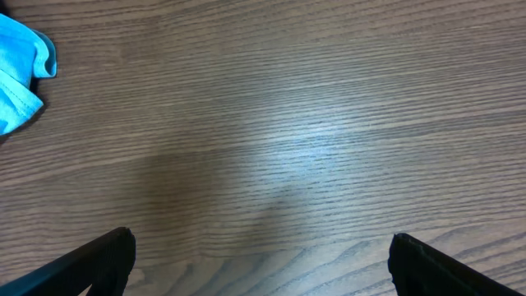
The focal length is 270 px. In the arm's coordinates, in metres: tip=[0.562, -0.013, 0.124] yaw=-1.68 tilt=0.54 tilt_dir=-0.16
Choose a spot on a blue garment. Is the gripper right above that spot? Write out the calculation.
Blue garment: at (28, 58)
Spot straight below the gripper: (257, 202)
Gap right in the picture ≈ -0.180 m
Gap up in the picture ≈ 0.110 m
Picture right, in the arm's axes = (cos(yaw), sin(yaw)) = (cos(-1.68), sin(-1.68)) = (-0.109, -0.994)
Picture up, in the arm's axes = (-sin(yaw), cos(yaw)) = (0.994, -0.109)
Move = gap right × picture right + gap up × picture up = -0.180 × (-0.109, -0.994) + 0.110 × (0.994, -0.109) = (0.129, 0.167) m
Goal = tip + move = (0.562, -0.013) + (0.129, 0.167) = (0.691, 0.154) m
Length of the move = √(0.129² + 0.167²) = 0.211 m
Lined up (within 0.02 m)? 0.211 ≥ 0.02, so no
